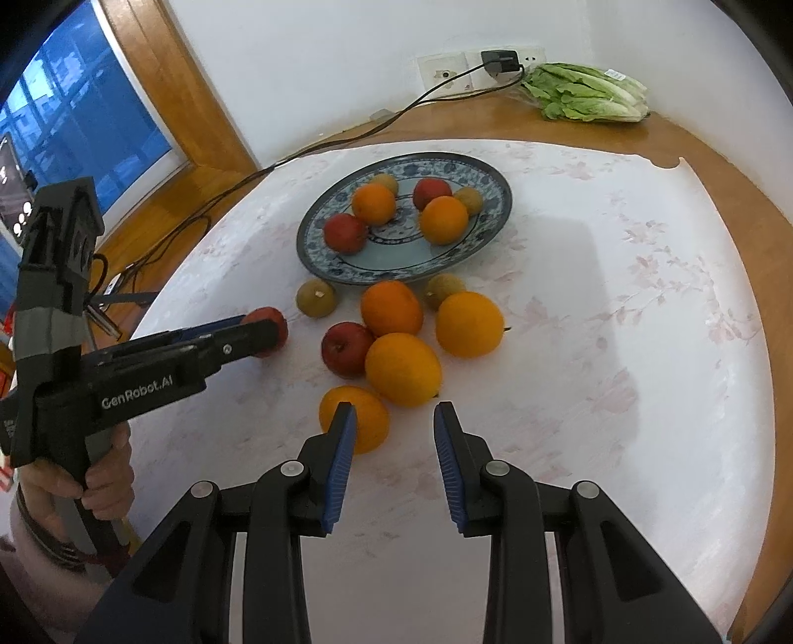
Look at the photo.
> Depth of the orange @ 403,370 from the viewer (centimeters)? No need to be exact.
14 cm.
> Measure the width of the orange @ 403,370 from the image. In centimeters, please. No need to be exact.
4 cm.
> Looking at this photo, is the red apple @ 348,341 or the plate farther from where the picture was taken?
The plate.
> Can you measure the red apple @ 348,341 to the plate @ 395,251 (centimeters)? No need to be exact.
9 cm.
